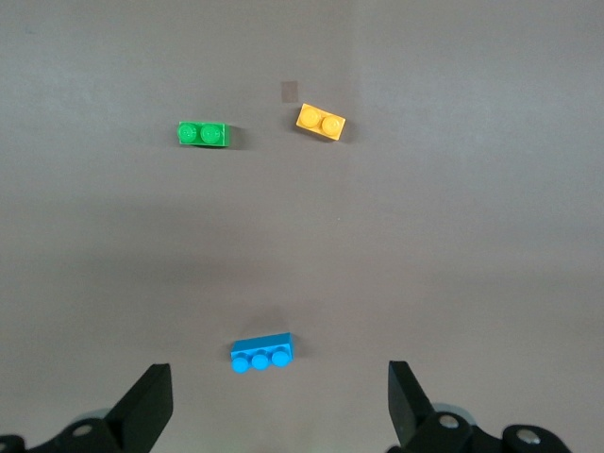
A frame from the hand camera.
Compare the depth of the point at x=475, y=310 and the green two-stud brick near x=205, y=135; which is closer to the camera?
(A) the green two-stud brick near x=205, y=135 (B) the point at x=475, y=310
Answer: (A)
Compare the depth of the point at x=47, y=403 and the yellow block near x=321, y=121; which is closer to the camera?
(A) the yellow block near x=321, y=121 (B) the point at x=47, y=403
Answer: (A)
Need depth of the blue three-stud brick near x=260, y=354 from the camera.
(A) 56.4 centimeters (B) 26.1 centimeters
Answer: (A)
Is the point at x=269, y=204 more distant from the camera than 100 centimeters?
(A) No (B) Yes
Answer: (A)
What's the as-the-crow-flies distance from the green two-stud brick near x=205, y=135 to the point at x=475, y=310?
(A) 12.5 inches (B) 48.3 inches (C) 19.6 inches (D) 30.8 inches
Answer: (C)
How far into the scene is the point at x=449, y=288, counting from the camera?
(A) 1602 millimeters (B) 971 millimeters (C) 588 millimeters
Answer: (C)
